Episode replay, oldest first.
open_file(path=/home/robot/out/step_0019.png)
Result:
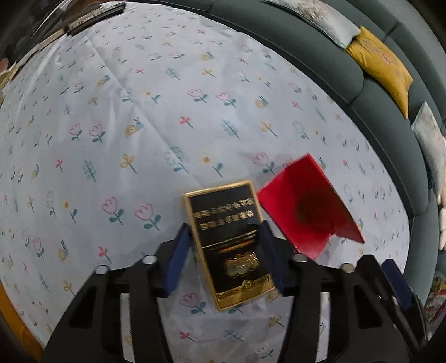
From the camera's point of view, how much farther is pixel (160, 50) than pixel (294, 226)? About 0.030m
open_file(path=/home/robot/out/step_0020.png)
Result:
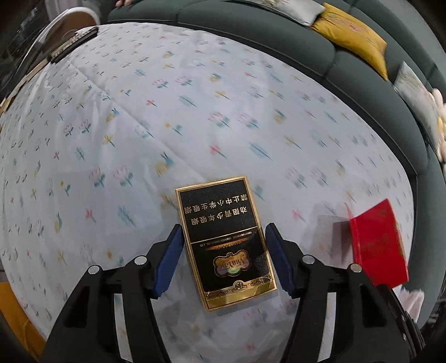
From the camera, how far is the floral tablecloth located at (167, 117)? About 0.165m
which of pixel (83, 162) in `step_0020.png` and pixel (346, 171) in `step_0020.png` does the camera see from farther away Pixel (346, 171) in `step_0020.png`
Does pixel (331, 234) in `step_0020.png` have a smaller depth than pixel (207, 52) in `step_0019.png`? Yes
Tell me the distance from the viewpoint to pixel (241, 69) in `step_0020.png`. About 0.207m
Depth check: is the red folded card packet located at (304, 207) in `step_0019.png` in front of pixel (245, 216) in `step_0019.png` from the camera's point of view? No
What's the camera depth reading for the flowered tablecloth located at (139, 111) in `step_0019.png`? About 0.143m
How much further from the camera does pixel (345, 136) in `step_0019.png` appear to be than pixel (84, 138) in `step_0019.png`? About 0.071m
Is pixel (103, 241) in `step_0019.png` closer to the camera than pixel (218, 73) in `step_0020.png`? Yes
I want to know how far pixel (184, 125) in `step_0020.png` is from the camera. About 0.164m
